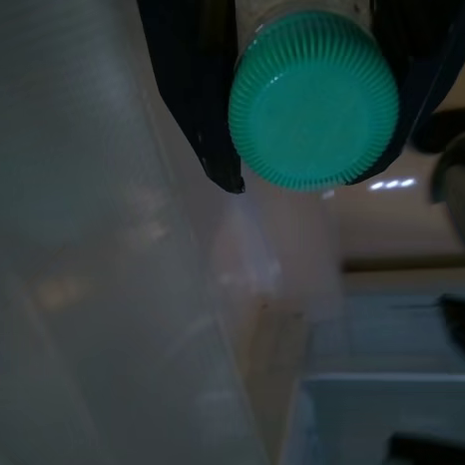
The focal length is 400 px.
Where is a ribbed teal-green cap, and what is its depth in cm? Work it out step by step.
Position in the image: (313, 101)
Edge pixels: (230, 98), (398, 98)
Size in pixels = 398 - 230 = 168 px
Real size ≈ 3.0 cm
Depth = focal length × real size / size in pixels = 400 × 3.0 / 168 = 7.1 cm
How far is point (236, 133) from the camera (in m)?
0.072
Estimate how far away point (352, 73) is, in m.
0.065
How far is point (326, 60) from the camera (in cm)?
6.4
